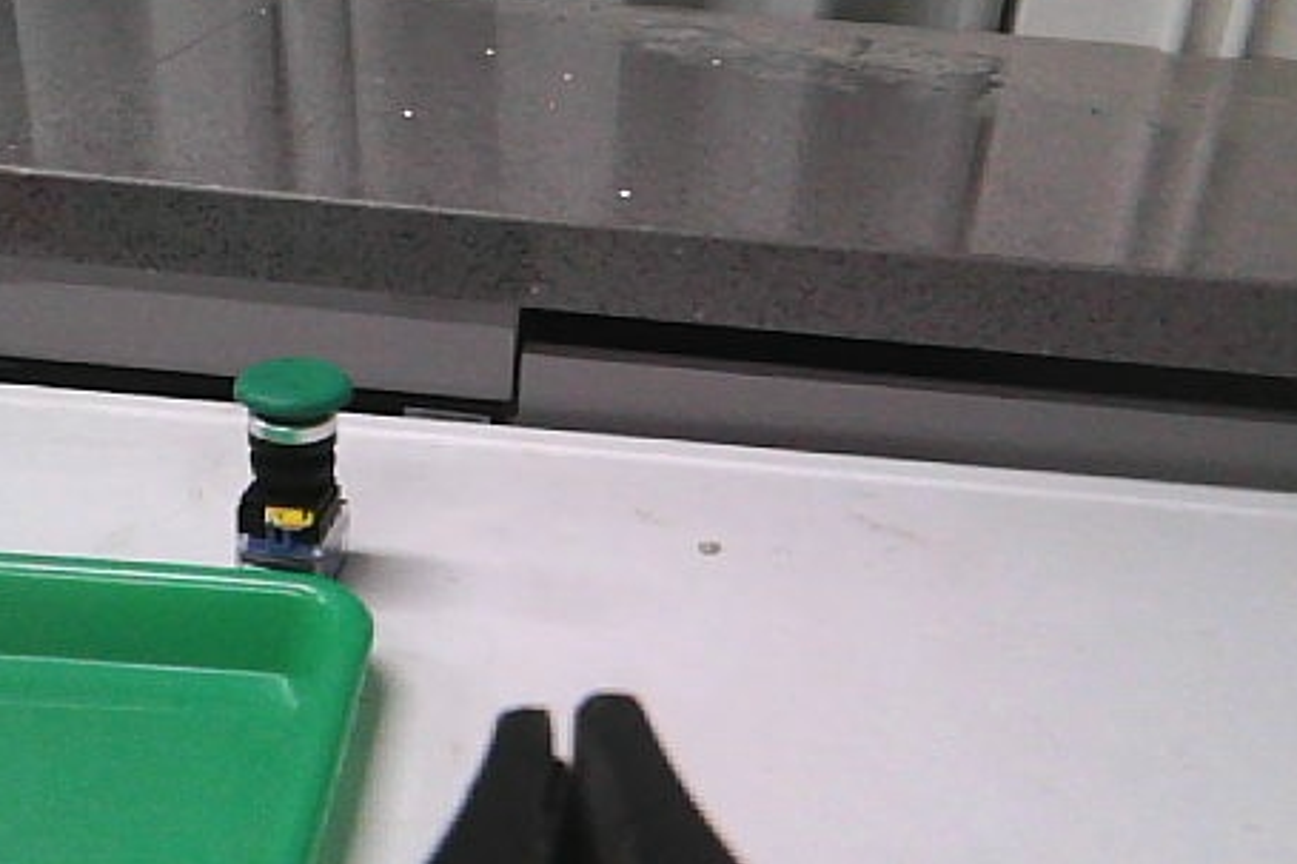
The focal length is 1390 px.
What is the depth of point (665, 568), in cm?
52.8
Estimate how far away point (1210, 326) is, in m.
0.587
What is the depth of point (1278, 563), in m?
0.566
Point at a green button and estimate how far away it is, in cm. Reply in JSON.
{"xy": [286, 389], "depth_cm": 46.5}
